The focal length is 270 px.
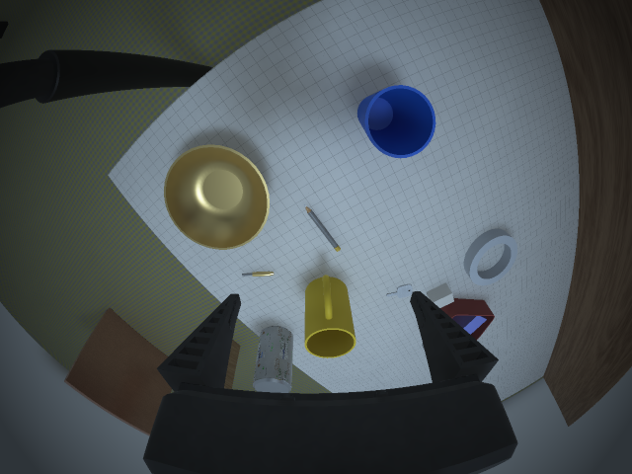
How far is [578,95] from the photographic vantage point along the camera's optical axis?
0.772 ft

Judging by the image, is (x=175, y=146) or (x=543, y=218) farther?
(x=543, y=218)

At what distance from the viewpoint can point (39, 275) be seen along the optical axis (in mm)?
1418

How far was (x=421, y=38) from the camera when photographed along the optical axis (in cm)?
24.4

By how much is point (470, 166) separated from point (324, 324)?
0.304m

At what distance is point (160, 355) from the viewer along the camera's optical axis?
178.4 centimetres

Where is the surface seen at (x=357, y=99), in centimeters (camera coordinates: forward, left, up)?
(28.8, -5.1, 16.6)

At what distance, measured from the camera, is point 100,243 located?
1.275 meters

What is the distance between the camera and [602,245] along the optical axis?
313mm

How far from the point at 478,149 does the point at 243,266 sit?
0.397 metres

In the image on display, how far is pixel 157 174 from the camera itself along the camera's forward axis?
32.5cm

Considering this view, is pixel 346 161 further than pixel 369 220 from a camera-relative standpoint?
No

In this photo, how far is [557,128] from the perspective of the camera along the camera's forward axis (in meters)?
0.289

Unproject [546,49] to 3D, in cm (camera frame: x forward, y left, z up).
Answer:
(22.4, -35.6, 28.9)

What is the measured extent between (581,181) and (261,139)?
58.9cm

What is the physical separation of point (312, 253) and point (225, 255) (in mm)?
135

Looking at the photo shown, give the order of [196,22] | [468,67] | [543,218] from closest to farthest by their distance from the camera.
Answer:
[468,67]
[543,218]
[196,22]
